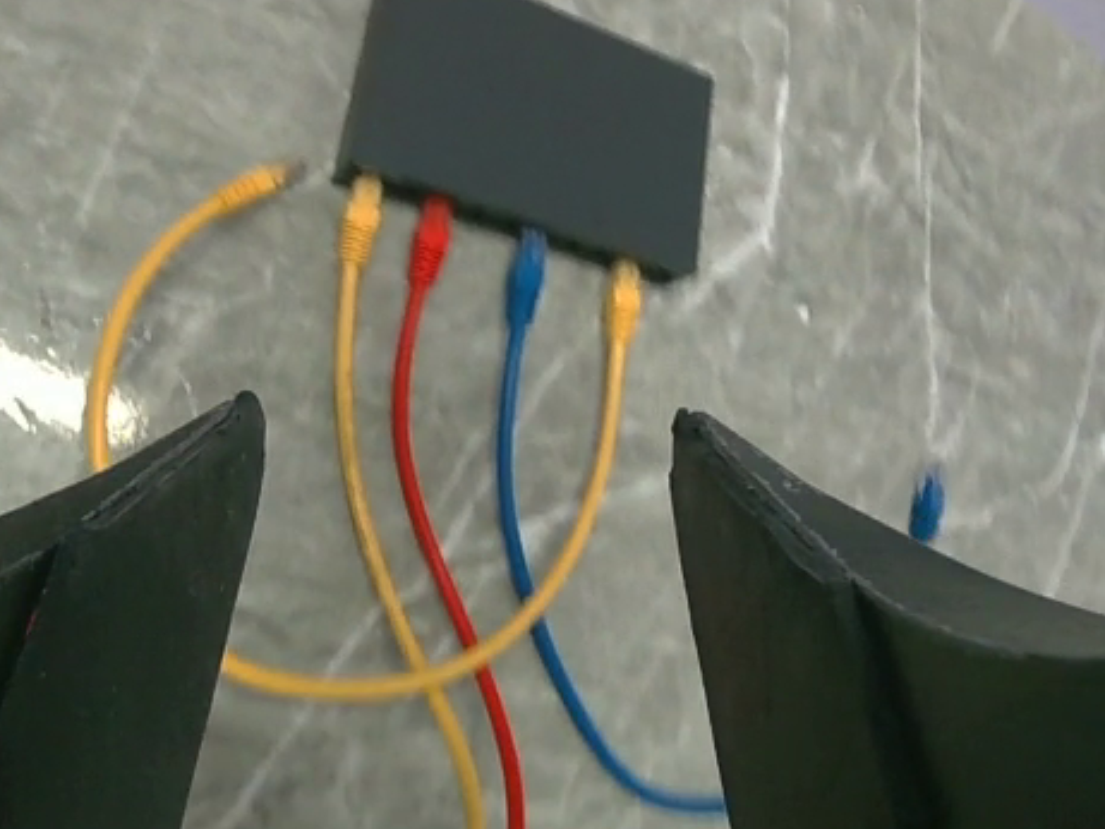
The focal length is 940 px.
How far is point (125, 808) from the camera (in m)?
0.098
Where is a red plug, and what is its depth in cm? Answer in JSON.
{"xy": [435, 231], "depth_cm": 36.4}
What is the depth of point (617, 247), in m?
0.392
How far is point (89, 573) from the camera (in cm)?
8.8
